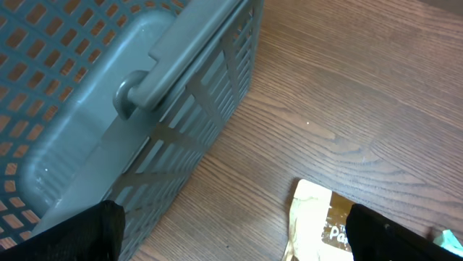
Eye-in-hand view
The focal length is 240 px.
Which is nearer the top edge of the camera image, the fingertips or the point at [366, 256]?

the fingertips

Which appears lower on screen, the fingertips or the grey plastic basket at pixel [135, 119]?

the fingertips

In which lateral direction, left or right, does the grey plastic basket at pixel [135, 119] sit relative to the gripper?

left

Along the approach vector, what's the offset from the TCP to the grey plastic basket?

0.038 m

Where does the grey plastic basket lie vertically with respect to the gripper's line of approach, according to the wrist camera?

up by 0.025 m

